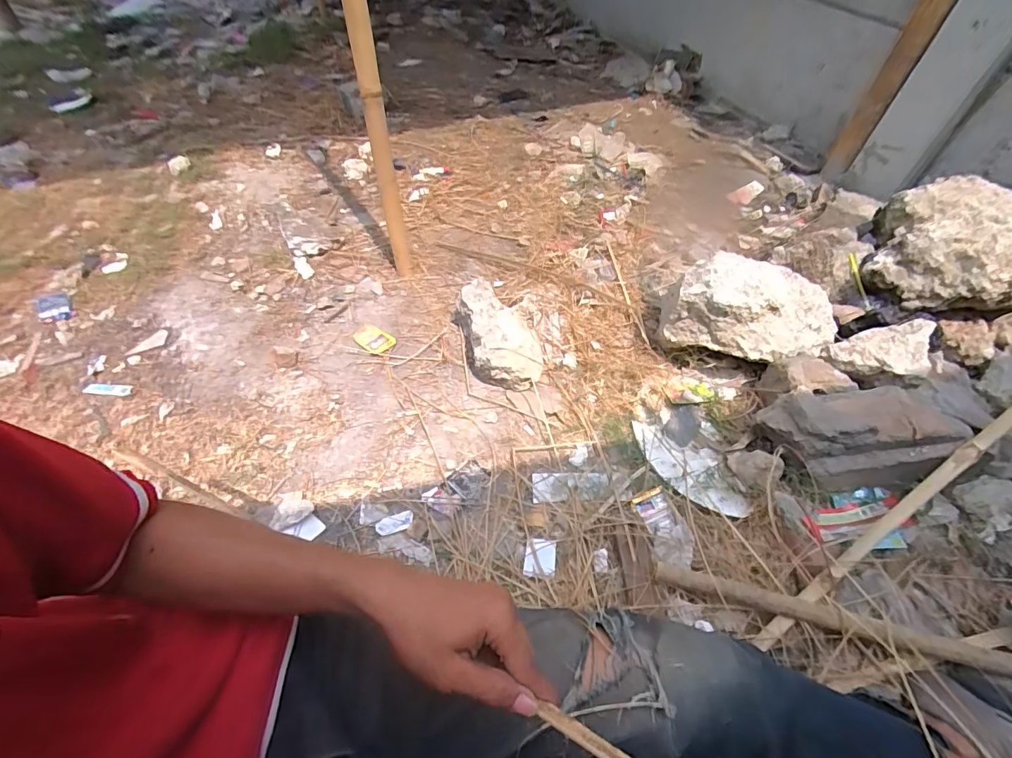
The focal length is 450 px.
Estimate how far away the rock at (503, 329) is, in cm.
109.7
